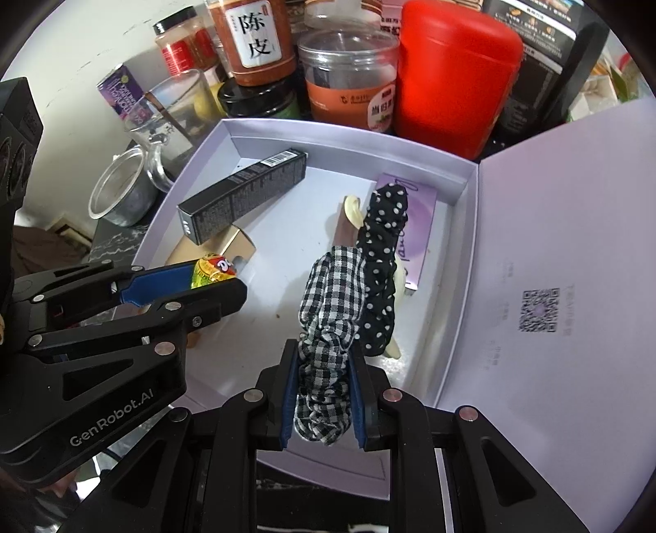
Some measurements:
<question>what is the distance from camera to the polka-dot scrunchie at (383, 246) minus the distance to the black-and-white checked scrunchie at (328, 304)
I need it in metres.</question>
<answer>0.02</answer>
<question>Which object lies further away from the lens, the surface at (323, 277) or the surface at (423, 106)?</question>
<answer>surface at (423, 106)</answer>
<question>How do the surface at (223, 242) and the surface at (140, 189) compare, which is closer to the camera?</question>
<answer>surface at (223, 242)</answer>
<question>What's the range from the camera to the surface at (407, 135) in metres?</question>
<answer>0.20</answer>
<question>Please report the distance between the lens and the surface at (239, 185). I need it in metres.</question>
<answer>0.16</answer>
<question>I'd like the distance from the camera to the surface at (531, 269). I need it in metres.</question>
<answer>0.08</answer>
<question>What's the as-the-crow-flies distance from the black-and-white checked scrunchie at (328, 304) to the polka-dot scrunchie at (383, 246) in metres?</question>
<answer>0.05</answer>
